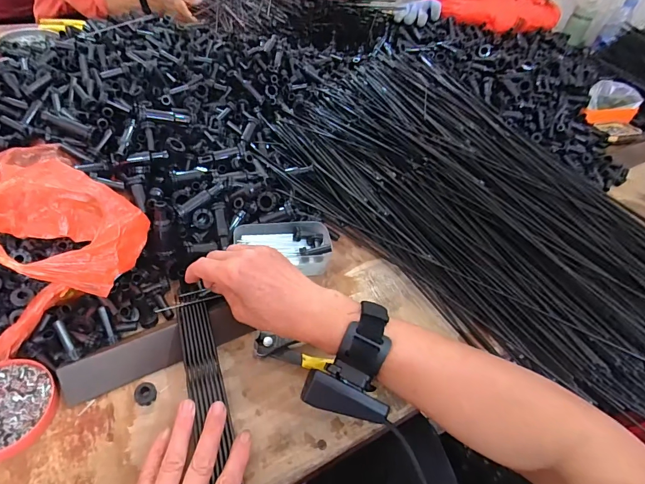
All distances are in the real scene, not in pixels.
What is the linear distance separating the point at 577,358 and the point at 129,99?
60.7 cm

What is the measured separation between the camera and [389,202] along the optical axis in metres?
0.54

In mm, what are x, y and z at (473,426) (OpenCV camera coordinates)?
(107, 133, 287)

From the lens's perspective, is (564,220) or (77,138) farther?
(564,220)

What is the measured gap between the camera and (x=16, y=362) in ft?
1.06

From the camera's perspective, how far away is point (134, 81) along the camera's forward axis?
51.4 centimetres

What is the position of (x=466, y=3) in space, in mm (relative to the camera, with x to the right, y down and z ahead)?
(381, -643, 1069)

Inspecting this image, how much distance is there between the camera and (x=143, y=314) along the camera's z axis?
1.263 ft

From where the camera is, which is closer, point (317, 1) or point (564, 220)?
point (564, 220)

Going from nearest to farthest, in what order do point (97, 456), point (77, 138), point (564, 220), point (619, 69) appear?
1. point (97, 456)
2. point (77, 138)
3. point (564, 220)
4. point (619, 69)

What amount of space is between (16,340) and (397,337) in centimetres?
33.7

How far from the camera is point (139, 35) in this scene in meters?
0.61

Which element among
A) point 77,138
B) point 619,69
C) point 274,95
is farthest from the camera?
point 619,69

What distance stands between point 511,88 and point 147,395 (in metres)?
0.78

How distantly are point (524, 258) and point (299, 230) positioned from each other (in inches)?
10.57

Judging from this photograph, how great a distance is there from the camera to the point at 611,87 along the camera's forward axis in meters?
0.96

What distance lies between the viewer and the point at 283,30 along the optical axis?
824 millimetres

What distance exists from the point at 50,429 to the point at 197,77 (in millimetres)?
515

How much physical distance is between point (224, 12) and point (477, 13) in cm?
66.7

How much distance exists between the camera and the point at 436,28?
0.98 meters

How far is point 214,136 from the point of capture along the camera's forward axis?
55.5 centimetres

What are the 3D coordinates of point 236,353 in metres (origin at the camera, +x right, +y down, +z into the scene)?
(-0.090, 0.115, 0.388)

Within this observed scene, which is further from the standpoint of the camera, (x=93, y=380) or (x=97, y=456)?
(x=93, y=380)
